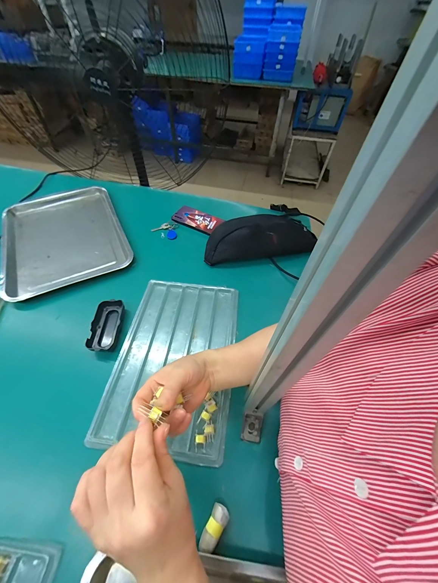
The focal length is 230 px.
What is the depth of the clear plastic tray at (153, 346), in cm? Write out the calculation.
Edge pixels: (205, 285), (176, 460)
Real size ≈ 34.3 cm
Size in the image = √((205 - 176)² + (460 - 285)²) = 177 px
Depth = focal length · real size / size in the image = 230 · 34.3 / 177 = 44.6 cm
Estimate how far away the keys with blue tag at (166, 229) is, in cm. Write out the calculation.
Edge pixels: (151, 231), (175, 231)
Real size ≈ 7.1 cm
Size in the image = 175 - 151 = 24 px
Depth = focal length · real size / size in the image = 230 · 7.1 / 24 = 68.0 cm
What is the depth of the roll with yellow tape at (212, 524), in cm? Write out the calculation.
Edge pixels: (224, 505), (204, 552)
Real size ≈ 6.5 cm
Size in the image = √((224 - 204)² + (552 - 505)²) = 51 px
Depth = focal length · real size / size in the image = 230 · 6.5 / 51 = 29.3 cm
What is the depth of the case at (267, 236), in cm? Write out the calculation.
Edge pixels: (204, 252), (316, 238)
Real size ≈ 29.4 cm
Size in the image = √((316 - 204)² + (252 - 238)²) = 113 px
Depth = focal length · real size / size in the image = 230 · 29.4 / 113 = 59.8 cm
